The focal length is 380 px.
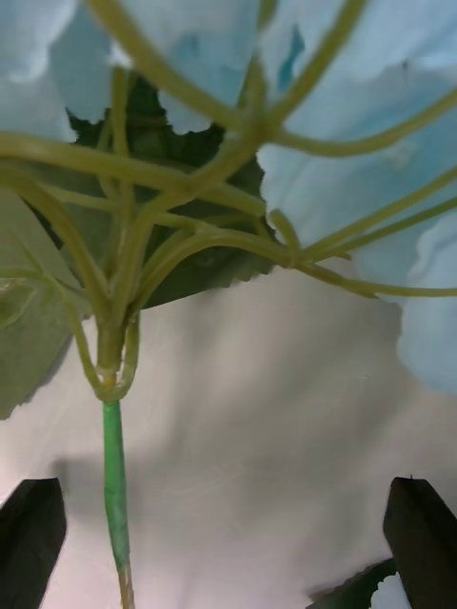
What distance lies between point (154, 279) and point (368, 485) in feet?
0.317

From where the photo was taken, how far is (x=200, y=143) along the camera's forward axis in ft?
0.291

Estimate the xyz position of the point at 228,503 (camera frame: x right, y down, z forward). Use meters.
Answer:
(0.001, 0.063, 0.118)

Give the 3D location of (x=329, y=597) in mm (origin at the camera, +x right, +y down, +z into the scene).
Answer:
(36, 103, 130)

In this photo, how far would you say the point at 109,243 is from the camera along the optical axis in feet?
0.296

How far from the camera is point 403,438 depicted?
0.118 meters

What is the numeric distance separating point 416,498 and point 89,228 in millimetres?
103

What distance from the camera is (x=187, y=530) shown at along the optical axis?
0.389 ft

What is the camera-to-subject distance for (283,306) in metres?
0.103

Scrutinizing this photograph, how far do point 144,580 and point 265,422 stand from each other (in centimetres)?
6.9

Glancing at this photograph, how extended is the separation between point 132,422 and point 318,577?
0.289 ft

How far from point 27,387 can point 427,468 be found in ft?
0.416

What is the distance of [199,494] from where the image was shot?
0.116 meters

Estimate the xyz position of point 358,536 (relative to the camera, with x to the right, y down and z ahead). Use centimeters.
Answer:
(4.5, 7.9, 12.7)

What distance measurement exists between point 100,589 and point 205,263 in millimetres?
113

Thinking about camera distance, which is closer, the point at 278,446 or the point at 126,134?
the point at 126,134

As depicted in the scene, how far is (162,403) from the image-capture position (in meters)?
0.107

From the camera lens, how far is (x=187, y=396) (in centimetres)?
10.7

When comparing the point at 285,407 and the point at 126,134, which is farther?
the point at 285,407

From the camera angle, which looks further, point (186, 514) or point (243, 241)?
point (186, 514)

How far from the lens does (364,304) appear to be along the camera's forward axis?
0.106m
